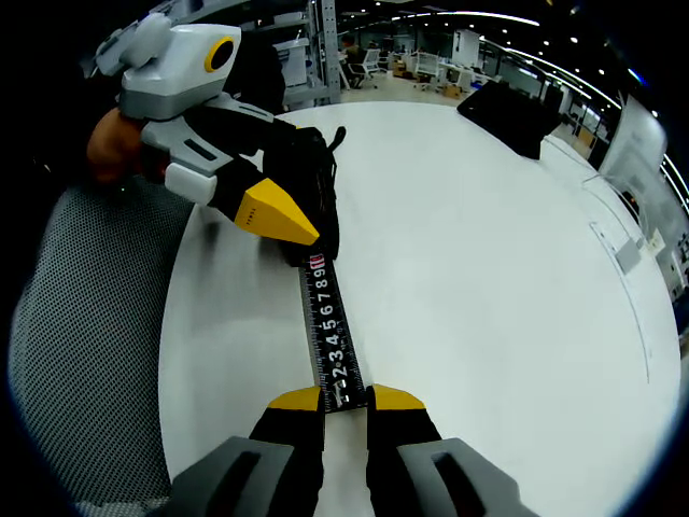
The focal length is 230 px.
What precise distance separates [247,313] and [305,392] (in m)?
0.089

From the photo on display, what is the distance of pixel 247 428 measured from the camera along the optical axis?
0.114 metres

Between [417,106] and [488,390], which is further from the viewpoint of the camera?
[417,106]

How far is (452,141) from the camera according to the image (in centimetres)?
28.3

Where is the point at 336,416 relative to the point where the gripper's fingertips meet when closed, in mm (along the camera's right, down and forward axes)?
(-10, 24, -6)

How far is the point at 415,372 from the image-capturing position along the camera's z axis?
0.429 feet

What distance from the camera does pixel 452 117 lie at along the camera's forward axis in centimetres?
34.8

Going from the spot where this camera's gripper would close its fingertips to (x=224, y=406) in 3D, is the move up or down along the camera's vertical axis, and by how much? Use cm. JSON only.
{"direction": "down", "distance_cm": 2.9}

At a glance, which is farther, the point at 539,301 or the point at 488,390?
the point at 539,301

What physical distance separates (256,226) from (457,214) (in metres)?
0.178

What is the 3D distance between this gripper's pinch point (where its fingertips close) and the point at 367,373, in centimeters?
1.2

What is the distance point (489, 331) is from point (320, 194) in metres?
0.158

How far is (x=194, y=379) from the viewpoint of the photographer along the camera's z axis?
13.0 centimetres

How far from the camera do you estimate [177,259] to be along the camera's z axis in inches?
7.64

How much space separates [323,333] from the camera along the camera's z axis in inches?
4.82

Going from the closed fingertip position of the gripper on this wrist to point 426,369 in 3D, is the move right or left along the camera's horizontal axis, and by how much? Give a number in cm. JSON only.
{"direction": "right", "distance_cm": 4.8}

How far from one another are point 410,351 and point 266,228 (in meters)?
0.119

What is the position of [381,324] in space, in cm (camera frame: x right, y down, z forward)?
(2.4, 3.4, 14.9)

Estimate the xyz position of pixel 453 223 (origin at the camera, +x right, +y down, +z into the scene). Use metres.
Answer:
(0.100, -0.047, 0.193)

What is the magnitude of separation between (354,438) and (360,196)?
20.3cm

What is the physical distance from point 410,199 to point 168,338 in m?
0.259

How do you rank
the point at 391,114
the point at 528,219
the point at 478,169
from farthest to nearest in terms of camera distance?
the point at 391,114 > the point at 478,169 > the point at 528,219

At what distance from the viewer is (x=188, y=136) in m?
0.100

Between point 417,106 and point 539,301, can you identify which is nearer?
point 539,301

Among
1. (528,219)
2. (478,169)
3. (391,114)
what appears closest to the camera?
(528,219)

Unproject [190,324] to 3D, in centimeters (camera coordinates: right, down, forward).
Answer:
(-12.9, 4.2, 15.4)

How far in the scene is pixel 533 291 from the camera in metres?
0.152
